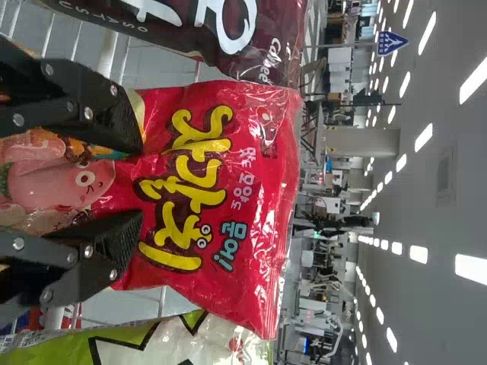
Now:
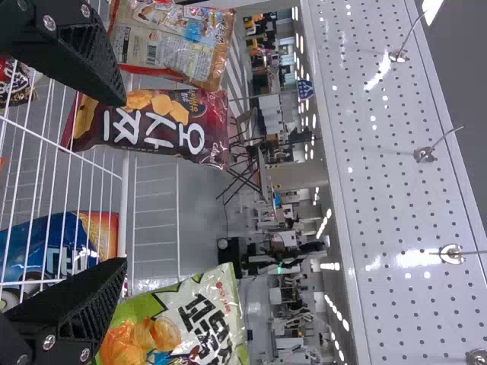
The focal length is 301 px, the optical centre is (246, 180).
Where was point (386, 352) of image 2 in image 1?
out of view
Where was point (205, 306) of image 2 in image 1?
out of view
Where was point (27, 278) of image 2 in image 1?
out of view
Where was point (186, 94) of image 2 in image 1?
out of view
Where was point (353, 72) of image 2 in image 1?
out of view
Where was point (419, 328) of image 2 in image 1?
out of view
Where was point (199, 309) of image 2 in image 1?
out of view
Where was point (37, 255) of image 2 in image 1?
out of view
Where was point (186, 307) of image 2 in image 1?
out of view
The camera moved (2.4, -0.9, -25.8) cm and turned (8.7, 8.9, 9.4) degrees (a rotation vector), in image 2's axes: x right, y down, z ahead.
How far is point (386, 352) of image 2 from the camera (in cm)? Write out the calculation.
In image 1: out of view, so can't triangulate
Depth by eye ≈ 38.0 cm
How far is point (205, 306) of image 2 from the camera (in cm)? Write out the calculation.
In image 1: out of view, so can't triangulate
Depth by eye ≈ 41.7 cm
